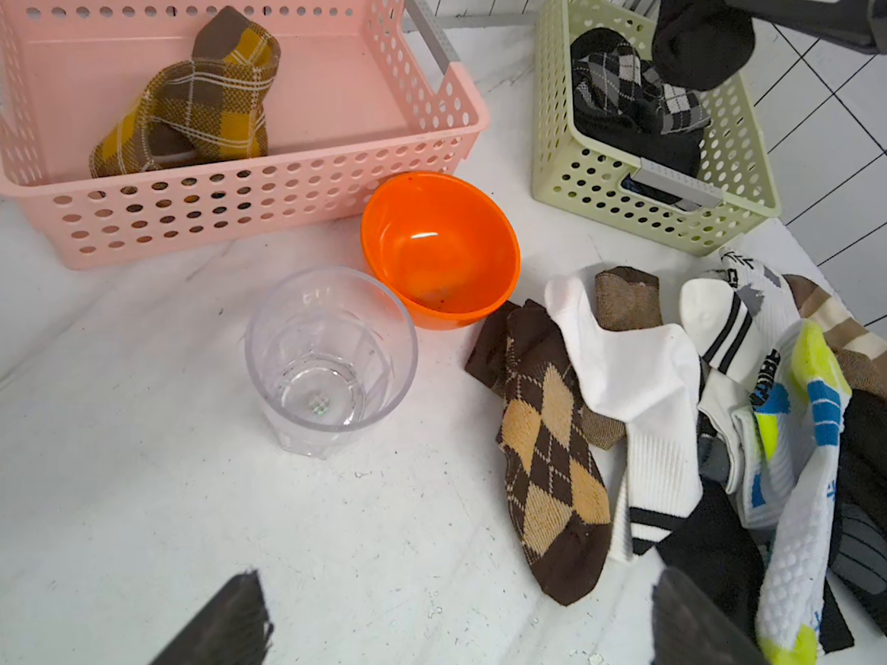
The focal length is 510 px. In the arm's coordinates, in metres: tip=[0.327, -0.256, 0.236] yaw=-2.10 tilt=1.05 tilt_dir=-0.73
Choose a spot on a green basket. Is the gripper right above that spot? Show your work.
Green basket: pixel (579, 169)
Going straight down, the gripper lands at: (305, 618)
Offset right in the image: about 0.176 m
Offset up in the image: about 0.303 m
Image right, in the arm's axes = (cos(yaw), sin(yaw)) = (cos(-2.10), sin(-2.10)) = (-0.505, -0.863)
Image up, in the arm's axes = (-sin(yaw), cos(yaw)) = (0.863, -0.505)
Move = offset right * image right + offset up * image up = 0.176 * (-0.505, -0.863) + 0.303 * (0.863, -0.505) = (0.173, -0.305) m
Goal = tip + move = (0.327, -0.256) + (0.173, -0.305) = (0.500, -0.561) m
Distance to move = sqrt(0.173^2 + (-0.305)^2) = 0.351 m
Lined up (within 0.02 m)? 0.351 >= 0.02, so no
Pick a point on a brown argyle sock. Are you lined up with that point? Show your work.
Brown argyle sock: pixel (554, 479)
Going straight down, the gripper lands at: (305, 618)
Offset right in the image: about 0.146 m
Offset up in the image: about 0.074 m
Image right, in the arm's axes = (cos(yaw), sin(yaw)) = (cos(-2.10), sin(-2.10)) = (-0.505, -0.863)
Image up, in the arm's axes = (-sin(yaw), cos(yaw)) = (0.863, -0.505)
Move = offset right * image right + offset up * image up = 0.146 * (-0.505, -0.863) + 0.074 * (0.863, -0.505) = (-0.010, -0.163) m
Goal = tip + move = (0.327, -0.256) + (-0.010, -0.163) = (0.317, -0.419) m
Distance to move = sqrt((-0.010)^2 + (-0.163)^2) = 0.163 m
Lined up (within 0.02 m)? 0.163 >= 0.02, so no
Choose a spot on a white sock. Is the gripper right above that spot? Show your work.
White sock: pixel (635, 365)
Going straight down, the gripper lands at: (305, 618)
Offset right in the image: about 0.198 m
Offset up in the image: about 0.143 m
Image right, in the arm's axes = (cos(yaw), sin(yaw)) = (cos(-2.10), sin(-2.10)) = (-0.505, -0.863)
Image up, in the arm's axes = (-sin(yaw), cos(yaw)) = (0.863, -0.505)
Move = offset right * image right + offset up * image up = 0.198 * (-0.505, -0.863) + 0.143 * (0.863, -0.505) = (0.023, -0.243) m
Goal = tip + move = (0.327, -0.256) + (0.023, -0.243) = (0.350, -0.499) m
Distance to move = sqrt(0.023^2 + (-0.243)^2) = 0.244 m
Lined up (within 0.02 m)? 0.244 >= 0.02, so no
